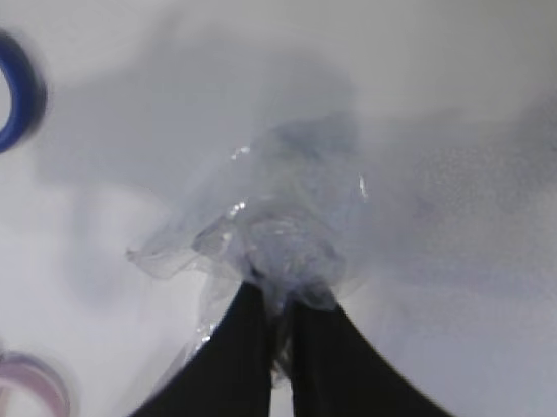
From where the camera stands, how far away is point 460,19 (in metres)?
0.11

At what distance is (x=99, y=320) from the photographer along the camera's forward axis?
146 mm

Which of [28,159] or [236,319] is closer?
[236,319]

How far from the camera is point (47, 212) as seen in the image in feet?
0.45

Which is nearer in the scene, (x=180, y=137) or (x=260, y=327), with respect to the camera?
(x=260, y=327)

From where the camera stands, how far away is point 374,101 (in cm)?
12.2

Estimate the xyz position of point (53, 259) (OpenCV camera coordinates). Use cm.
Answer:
(-6.2, 1.4, 14.0)

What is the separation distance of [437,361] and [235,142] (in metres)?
0.08

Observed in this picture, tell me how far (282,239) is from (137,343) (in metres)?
0.05

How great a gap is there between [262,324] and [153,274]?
0.06 metres

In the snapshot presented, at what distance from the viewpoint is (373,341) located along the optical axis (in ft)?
0.47

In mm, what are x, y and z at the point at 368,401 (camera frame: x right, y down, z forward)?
(12, 26, 69)

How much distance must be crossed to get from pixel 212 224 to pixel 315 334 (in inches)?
2.08

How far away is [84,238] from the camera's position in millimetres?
138

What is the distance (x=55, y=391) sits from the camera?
6.06 inches

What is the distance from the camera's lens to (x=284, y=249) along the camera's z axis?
0.13 metres

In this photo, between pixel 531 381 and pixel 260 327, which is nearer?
pixel 260 327

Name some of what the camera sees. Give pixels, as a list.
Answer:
- crumpled clear plastic sheet [283, 217]
